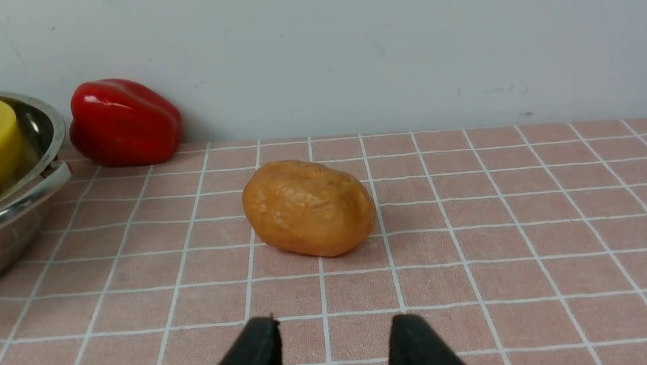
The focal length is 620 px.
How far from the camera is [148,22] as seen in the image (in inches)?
19.95

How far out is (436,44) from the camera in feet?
1.714

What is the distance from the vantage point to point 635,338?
1.091 ft

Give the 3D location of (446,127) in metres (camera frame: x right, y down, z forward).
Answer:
(0.111, -0.049, 0.567)

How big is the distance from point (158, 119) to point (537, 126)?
324 mm

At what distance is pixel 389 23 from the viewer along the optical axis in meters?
0.512

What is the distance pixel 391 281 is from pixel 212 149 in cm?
23.3

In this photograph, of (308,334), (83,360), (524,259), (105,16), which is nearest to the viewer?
(308,334)

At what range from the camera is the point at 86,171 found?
1.695 ft

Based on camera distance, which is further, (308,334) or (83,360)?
(83,360)

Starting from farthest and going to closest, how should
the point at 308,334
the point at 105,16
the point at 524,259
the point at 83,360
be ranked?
the point at 105,16 > the point at 524,259 > the point at 83,360 > the point at 308,334

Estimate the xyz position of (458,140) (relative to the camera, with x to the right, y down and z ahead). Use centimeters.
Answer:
(11.4, -3.6, 53.1)

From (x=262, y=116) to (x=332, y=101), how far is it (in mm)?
64

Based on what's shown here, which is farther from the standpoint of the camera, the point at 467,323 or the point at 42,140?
the point at 42,140

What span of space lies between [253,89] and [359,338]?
276 mm

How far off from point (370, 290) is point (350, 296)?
1.3 cm

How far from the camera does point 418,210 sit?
444mm

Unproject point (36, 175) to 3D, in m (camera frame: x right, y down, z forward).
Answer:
(-0.172, -0.004, 0.365)

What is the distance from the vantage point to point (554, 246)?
402mm

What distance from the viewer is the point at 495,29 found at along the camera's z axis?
0.517 meters

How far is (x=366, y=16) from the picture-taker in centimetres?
50.8

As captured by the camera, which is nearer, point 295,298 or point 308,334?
point 308,334

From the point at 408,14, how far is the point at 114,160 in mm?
271
